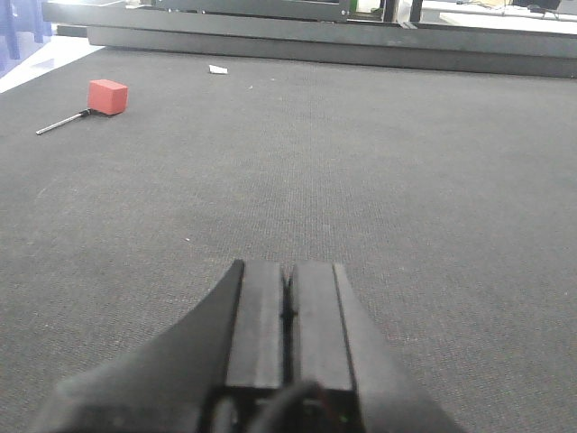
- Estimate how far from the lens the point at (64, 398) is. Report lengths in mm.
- Depth: 60 millimeters.
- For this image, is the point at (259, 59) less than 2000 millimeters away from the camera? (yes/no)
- yes
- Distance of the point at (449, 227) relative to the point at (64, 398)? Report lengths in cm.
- 37.4 centimeters
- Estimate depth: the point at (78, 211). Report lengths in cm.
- I'd say 37.7 centimeters.
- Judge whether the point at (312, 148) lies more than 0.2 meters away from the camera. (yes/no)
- yes
